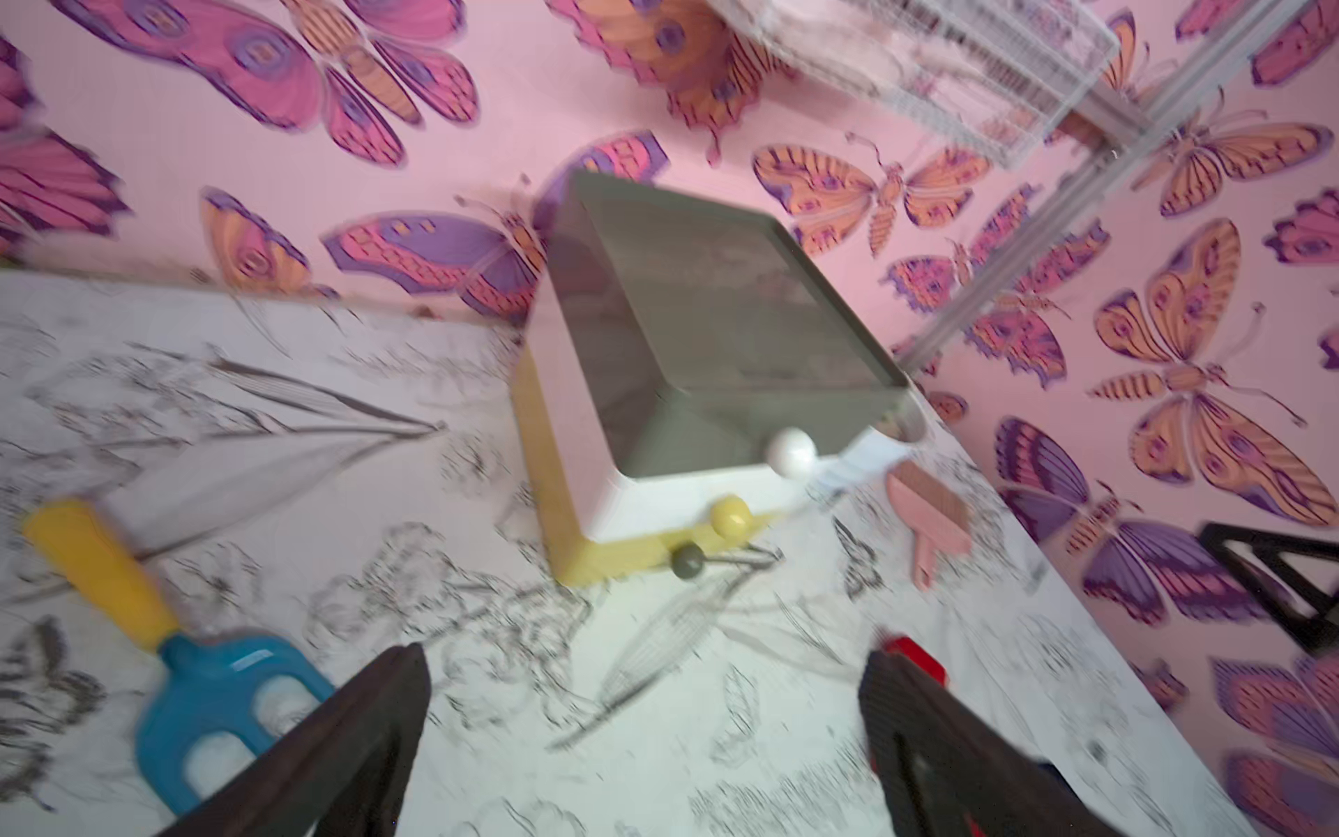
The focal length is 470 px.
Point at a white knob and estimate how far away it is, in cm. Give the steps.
Location: (792, 451)
Opposite edges: (774, 436), (810, 472)
Apparent span = √((810 − 774)² + (472 − 436)²) = 51 px
Physical span ≈ 3.0 cm
Distance from the camera = focal length × physical span / apparent span = 470 × 3.0 / 51 = 27.6 cm
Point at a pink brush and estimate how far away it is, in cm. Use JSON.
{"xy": [932, 510], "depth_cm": 59.8}
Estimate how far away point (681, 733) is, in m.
0.335
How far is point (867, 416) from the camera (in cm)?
31.3
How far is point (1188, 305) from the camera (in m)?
0.594
